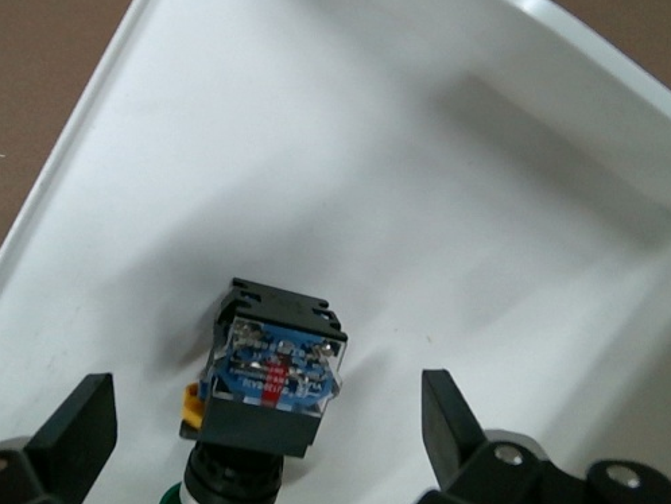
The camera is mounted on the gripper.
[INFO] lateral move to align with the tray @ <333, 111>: Right by 2 cm
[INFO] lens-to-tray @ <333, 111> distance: 16 cm
